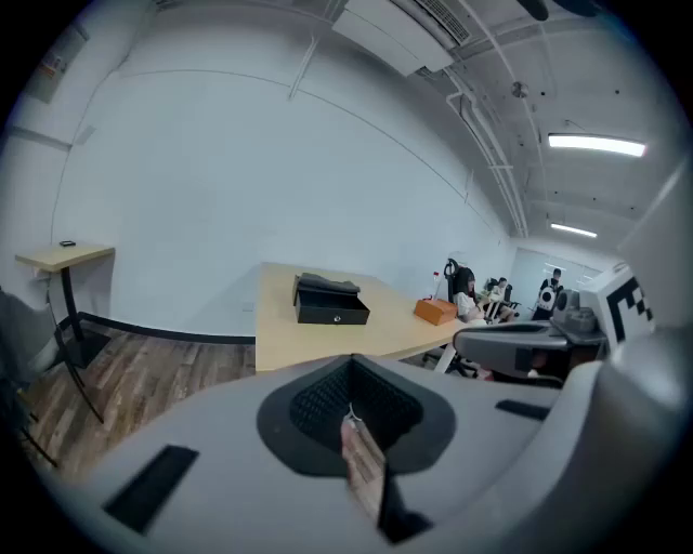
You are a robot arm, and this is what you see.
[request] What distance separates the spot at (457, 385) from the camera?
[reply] approximately 6.1 centimeters
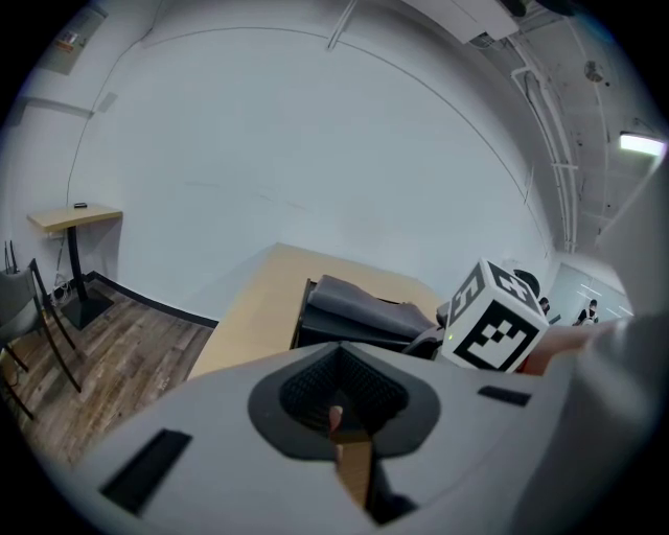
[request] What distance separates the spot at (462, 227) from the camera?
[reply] approximately 100.3 centimeters
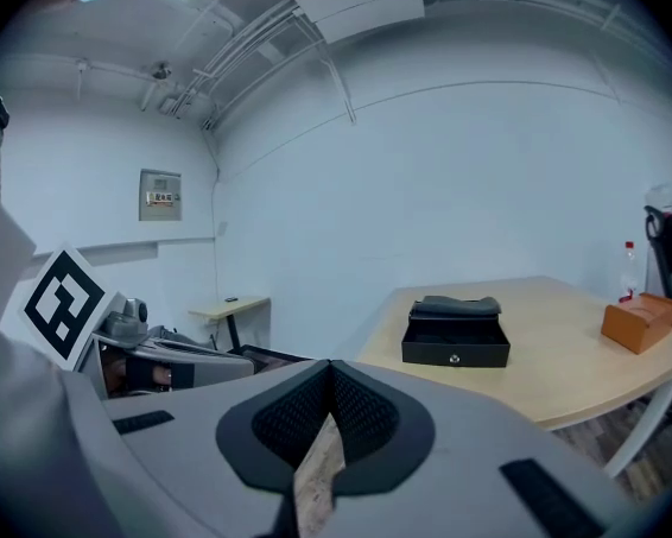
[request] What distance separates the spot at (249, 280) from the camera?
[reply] approximately 176.2 centimeters
